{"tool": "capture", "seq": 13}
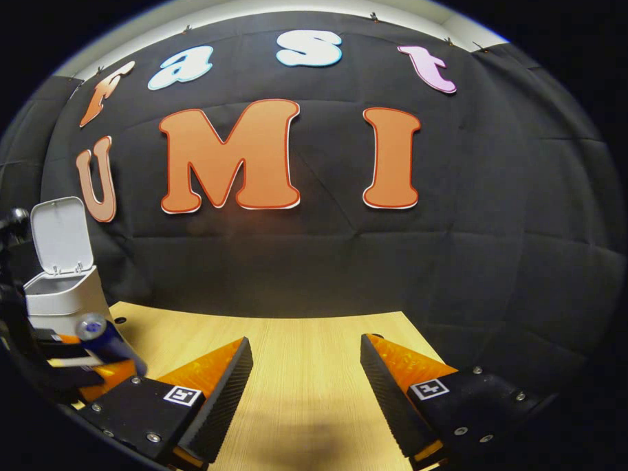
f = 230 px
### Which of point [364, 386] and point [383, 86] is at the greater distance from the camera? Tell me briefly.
Between point [364, 386] and point [383, 86], the object deeper in the scene is point [383, 86].

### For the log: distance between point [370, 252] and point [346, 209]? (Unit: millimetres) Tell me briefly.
Going straight from point [370, 252] to point [346, 209] covers 151 mm.

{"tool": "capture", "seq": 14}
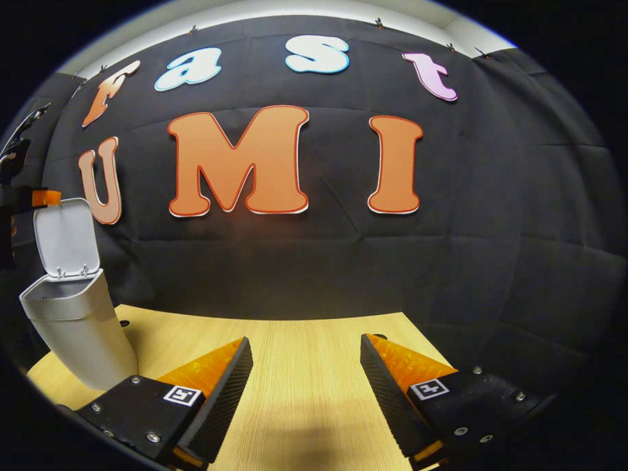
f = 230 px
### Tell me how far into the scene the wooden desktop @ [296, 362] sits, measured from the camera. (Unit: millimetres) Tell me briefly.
From the lens, the wooden desktop @ [296, 362] is about 449 mm away.

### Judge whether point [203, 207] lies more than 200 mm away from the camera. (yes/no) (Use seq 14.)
yes

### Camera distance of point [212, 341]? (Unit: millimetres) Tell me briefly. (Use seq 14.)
Relative to the camera, point [212, 341] sits at a depth of 489 mm.

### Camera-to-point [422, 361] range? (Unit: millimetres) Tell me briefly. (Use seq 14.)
The estimated depth of point [422, 361] from the camera is 93 mm.

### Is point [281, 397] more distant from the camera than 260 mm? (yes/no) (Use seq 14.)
yes

